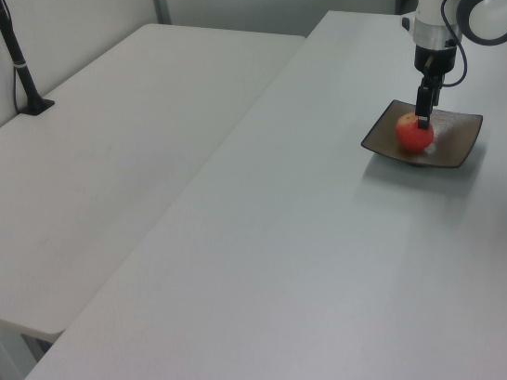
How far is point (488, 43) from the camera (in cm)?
90.2
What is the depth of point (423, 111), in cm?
107.5
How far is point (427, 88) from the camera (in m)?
1.049
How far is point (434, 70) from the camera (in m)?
1.050
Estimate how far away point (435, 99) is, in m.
1.085
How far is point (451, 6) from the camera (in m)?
0.966
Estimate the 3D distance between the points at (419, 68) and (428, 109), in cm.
7.9
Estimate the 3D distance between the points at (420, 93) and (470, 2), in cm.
21.8
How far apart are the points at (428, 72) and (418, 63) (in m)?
0.027
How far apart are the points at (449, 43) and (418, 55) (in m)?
0.068
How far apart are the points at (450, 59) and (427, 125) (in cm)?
14.0
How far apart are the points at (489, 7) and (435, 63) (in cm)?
19.5
